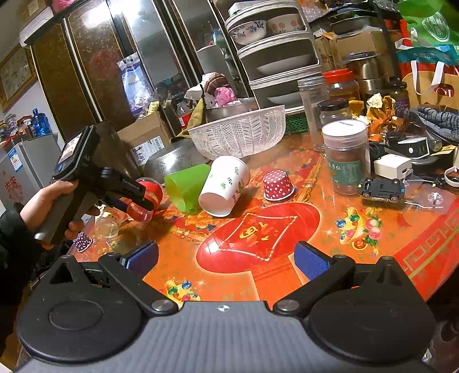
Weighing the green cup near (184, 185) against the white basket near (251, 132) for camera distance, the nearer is the green cup.
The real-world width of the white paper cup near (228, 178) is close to 6 centimetres.
